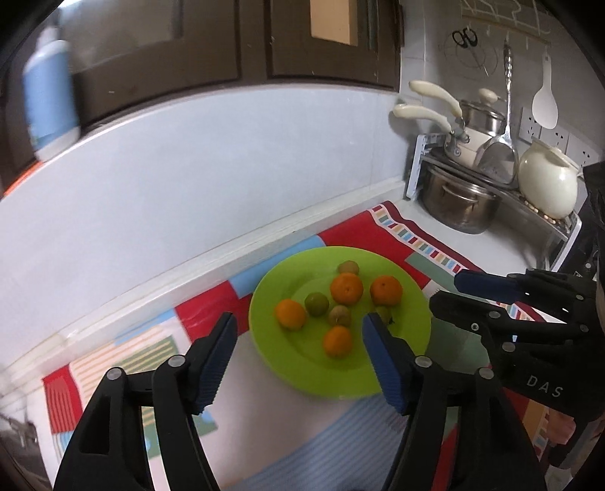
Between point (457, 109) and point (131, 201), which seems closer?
point (131, 201)

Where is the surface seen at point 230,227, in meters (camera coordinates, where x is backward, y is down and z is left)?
(-0.281, -0.035, 0.087)

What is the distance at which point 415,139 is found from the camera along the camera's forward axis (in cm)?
43.6

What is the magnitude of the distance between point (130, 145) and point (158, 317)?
0.203 metres

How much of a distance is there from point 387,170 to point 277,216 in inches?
10.49

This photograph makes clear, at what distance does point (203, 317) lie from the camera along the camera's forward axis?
0.858ft

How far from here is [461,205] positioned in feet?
1.202

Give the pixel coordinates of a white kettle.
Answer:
[548,185]

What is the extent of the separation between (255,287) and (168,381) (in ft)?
0.773

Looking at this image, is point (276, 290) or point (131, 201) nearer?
point (131, 201)

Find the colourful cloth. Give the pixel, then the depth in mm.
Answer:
[378, 234], 384 mm

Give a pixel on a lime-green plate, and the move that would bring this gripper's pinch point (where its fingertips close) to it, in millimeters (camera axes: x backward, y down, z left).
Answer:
[340, 378], offset (-71, 84, -40)

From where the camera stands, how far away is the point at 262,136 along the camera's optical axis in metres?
0.239

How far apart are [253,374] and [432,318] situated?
0.227 m

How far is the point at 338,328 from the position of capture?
0.741ft

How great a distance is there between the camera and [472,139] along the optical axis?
30.9 centimetres

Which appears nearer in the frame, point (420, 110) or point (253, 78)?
point (253, 78)

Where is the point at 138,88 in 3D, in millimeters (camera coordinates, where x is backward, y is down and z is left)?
(-162, -190, 183)

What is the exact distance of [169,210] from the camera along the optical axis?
217 millimetres

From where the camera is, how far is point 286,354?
0.221 m
